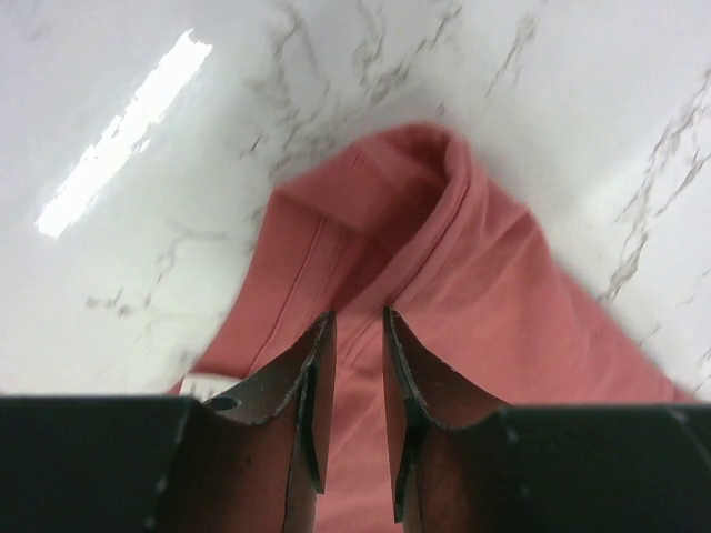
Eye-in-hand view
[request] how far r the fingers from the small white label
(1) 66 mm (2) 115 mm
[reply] (1)
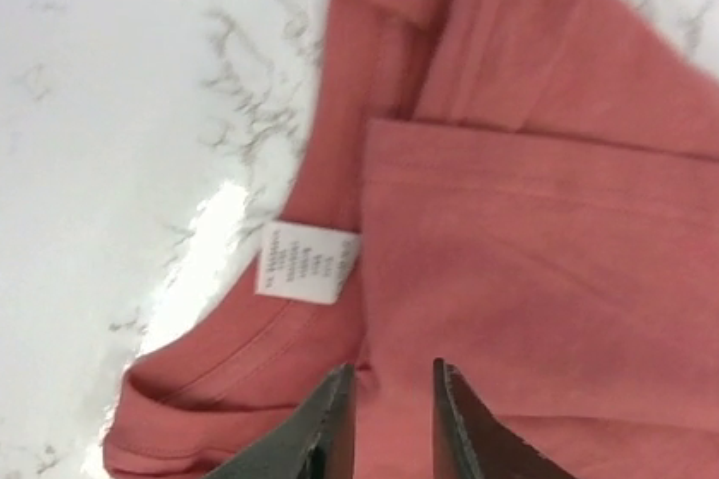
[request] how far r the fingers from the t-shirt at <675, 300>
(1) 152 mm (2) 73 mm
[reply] (1)
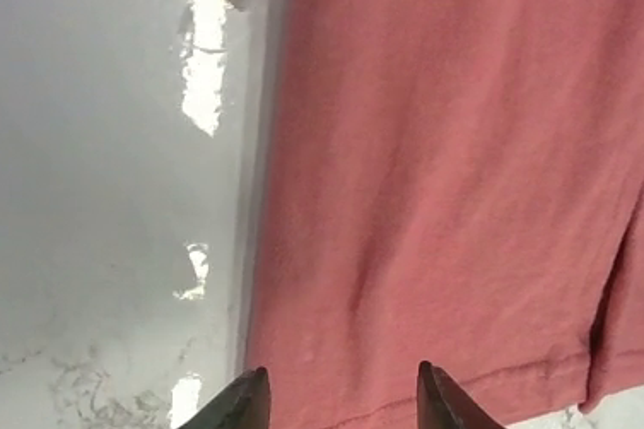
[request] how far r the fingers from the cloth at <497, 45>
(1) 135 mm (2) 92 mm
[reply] (2)
